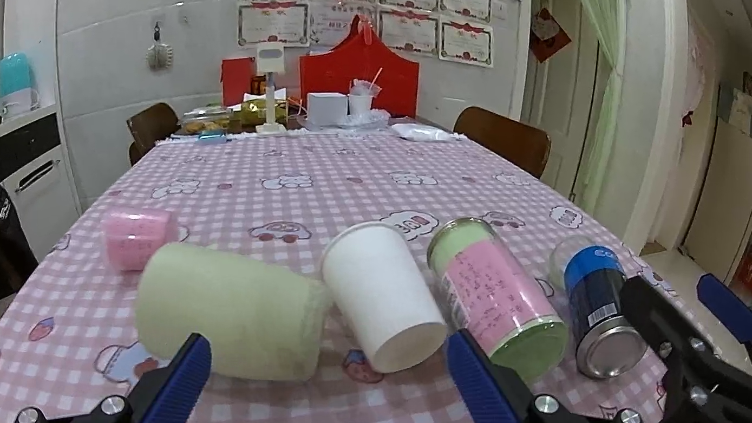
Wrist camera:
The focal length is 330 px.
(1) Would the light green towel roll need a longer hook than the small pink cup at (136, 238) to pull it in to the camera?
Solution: no
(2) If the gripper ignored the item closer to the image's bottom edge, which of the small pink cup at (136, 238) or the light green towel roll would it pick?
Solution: the small pink cup
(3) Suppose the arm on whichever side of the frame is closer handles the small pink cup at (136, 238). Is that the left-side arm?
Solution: yes
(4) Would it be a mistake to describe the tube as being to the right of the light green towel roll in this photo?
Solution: no
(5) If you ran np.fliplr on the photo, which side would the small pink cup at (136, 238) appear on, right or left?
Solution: right
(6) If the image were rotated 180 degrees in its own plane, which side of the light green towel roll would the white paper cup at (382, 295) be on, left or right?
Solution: left
